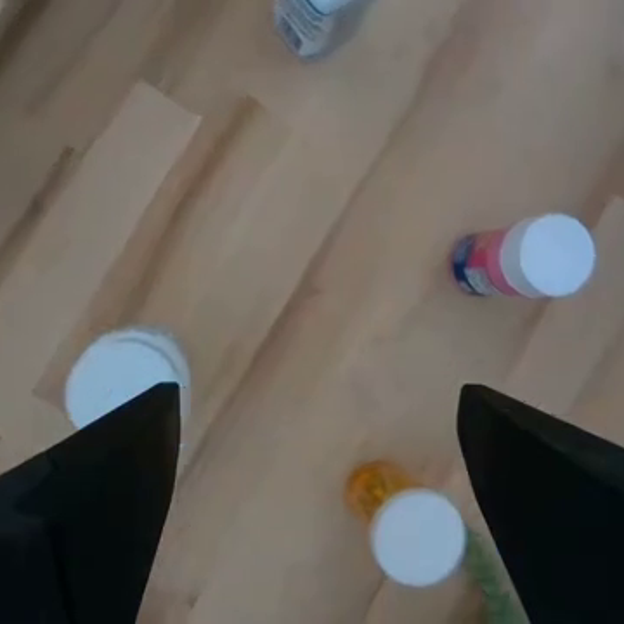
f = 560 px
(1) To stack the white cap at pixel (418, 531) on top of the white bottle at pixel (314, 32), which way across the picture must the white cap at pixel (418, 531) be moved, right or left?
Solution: left
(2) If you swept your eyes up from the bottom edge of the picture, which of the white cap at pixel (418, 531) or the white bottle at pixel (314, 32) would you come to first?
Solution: the white cap
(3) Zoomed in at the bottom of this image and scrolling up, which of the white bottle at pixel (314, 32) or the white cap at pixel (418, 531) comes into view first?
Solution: the white cap
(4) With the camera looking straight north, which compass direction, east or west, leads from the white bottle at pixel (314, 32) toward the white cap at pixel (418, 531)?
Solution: east
